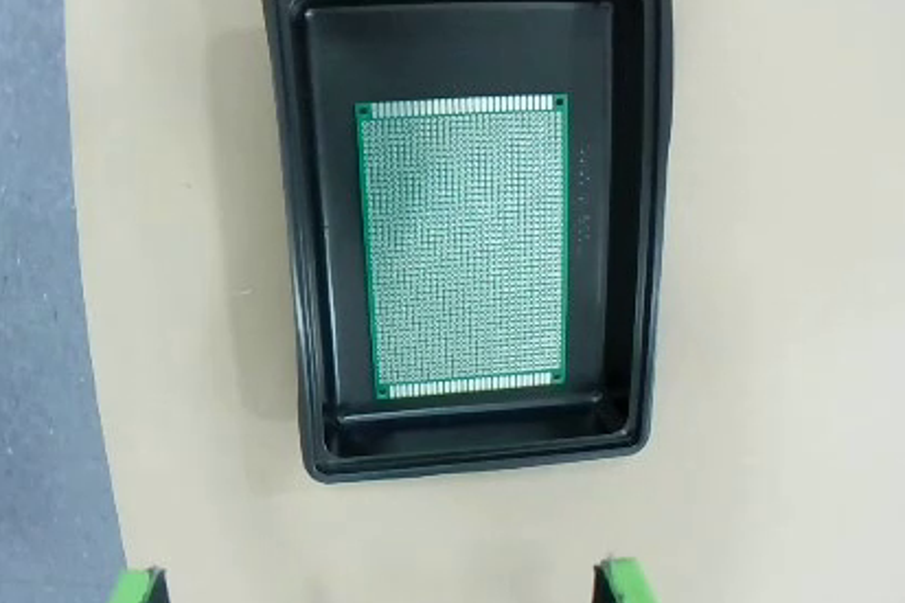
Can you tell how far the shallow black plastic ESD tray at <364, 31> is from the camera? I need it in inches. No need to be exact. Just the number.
11

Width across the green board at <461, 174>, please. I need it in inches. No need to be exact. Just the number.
3

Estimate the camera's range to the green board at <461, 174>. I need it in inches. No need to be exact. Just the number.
11

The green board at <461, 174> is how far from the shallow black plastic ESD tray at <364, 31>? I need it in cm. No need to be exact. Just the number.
6

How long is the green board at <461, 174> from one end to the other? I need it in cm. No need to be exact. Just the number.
12

